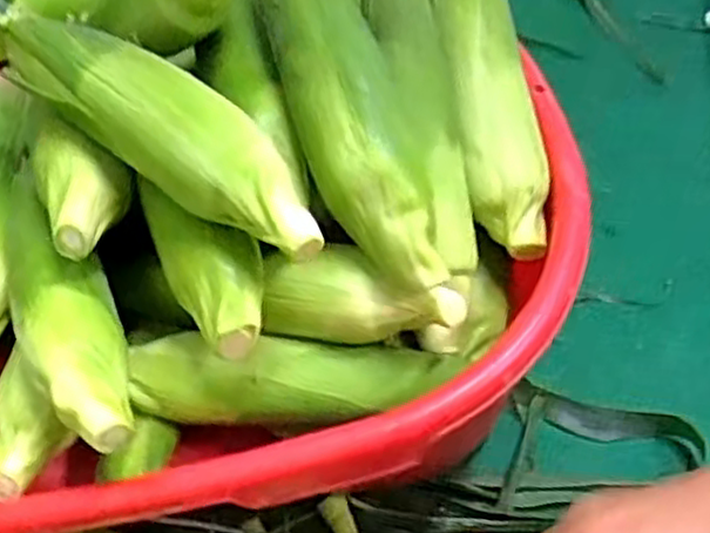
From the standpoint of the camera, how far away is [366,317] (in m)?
0.468

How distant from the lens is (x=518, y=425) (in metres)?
0.666

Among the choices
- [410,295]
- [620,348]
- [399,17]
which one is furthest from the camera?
[620,348]

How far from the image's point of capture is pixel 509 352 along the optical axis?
1.502 ft

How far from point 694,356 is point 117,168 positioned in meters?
0.543

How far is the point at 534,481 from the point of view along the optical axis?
63.1cm

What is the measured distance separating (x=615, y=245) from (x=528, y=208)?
1.290ft

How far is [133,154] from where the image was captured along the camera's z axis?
1.400 ft

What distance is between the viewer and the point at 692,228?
892 mm

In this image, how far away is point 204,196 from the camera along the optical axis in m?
0.410

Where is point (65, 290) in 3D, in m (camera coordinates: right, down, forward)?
(-0.159, 0.013, 0.443)

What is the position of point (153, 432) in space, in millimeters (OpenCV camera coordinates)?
(-124, 102, 492)

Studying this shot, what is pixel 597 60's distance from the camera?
3.832 ft

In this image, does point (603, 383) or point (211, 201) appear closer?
point (211, 201)

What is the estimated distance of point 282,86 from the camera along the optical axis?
0.483m

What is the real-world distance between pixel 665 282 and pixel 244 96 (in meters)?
0.487

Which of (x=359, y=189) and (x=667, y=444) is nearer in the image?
(x=359, y=189)

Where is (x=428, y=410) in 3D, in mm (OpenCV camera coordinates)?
(39, 77, 440)

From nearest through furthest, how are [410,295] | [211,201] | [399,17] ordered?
1. [211,201]
2. [410,295]
3. [399,17]

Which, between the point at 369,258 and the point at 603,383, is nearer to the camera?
the point at 369,258

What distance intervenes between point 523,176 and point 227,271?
199mm

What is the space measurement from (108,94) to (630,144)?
0.726 metres
